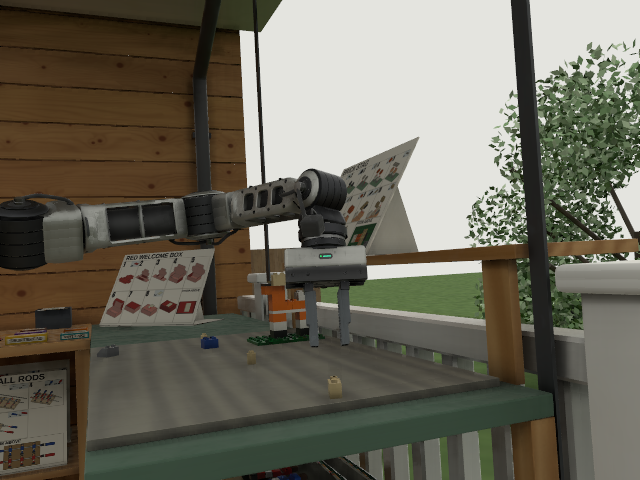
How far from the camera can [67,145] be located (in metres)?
2.303

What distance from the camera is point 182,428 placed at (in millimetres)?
629

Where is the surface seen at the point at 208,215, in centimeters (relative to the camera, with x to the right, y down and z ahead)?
(-19.3, -4.2, 98.7)

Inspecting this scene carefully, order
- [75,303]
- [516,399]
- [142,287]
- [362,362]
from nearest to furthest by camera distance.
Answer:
1. [516,399]
2. [362,362]
3. [142,287]
4. [75,303]

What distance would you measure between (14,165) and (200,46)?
0.868m

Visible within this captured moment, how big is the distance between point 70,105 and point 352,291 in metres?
29.711

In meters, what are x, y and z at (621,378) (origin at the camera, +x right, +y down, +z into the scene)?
(0.344, 0.158, 0.651)

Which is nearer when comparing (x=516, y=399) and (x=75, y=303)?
(x=516, y=399)

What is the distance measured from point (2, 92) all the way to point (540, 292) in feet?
7.294

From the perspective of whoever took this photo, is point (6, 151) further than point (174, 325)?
Yes

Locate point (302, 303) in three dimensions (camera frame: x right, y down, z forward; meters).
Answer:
(-0.041, 0.148, 1.329)

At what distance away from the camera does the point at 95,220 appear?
2.948 feet

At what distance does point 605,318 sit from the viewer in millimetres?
669

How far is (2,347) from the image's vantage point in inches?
63.45

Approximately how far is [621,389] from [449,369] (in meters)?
0.263

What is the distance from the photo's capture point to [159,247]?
94.92 inches

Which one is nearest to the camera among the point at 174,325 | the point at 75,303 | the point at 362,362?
the point at 362,362

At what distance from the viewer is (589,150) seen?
201.36 inches

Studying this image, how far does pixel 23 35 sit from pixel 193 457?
2.253 m

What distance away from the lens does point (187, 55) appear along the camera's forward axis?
8.221 ft

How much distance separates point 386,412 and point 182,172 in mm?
1969

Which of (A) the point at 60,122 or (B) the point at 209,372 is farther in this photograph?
(A) the point at 60,122

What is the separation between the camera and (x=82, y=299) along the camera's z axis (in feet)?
7.507
